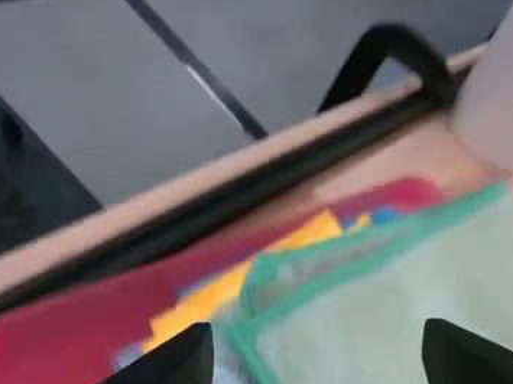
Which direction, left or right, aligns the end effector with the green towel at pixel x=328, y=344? right
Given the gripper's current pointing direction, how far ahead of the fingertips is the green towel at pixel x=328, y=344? 6 cm
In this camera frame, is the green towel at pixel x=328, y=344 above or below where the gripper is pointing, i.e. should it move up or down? down
